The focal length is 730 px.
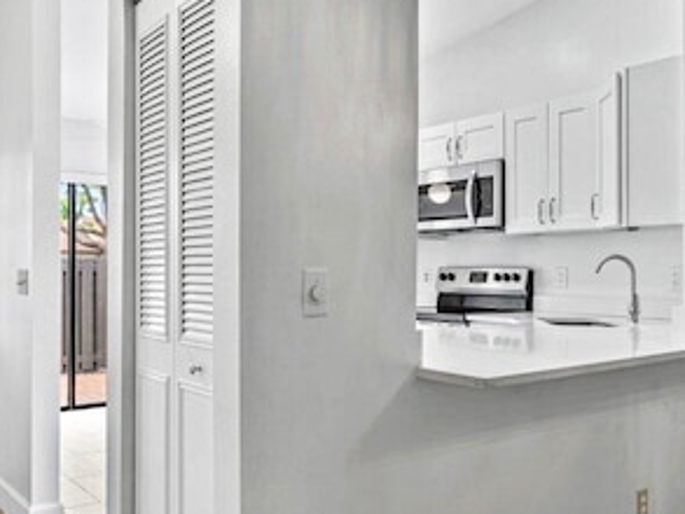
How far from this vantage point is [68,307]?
632 cm

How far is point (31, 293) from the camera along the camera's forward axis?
3.16 m

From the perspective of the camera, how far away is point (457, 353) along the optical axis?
217cm

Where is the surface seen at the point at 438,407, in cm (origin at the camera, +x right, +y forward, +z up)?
(26, 199, -41)

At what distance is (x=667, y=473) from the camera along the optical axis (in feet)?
9.18

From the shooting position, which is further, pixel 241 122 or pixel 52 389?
pixel 52 389

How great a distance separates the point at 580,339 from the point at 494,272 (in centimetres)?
217

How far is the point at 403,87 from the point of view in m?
1.96

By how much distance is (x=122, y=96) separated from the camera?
91.0 inches

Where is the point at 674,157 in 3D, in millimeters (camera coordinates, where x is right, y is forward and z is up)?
(1546, 3533, 461)

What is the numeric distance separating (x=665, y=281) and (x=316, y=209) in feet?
9.09

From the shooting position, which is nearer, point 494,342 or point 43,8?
point 494,342

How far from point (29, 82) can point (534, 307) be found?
121 inches

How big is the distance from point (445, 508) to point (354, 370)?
511 millimetres

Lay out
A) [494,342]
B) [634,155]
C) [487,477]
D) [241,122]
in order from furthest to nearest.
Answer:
[634,155] → [494,342] → [487,477] → [241,122]

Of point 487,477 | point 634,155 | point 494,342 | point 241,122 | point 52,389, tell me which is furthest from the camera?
point 634,155

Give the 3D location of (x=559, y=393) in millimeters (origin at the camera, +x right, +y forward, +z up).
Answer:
(676, 2323, -430)

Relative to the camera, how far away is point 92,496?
3.69 metres

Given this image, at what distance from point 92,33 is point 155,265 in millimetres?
3015

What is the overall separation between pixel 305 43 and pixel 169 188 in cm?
59

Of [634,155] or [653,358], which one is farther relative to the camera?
[634,155]

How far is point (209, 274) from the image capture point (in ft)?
6.18

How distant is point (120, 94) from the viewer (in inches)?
91.3
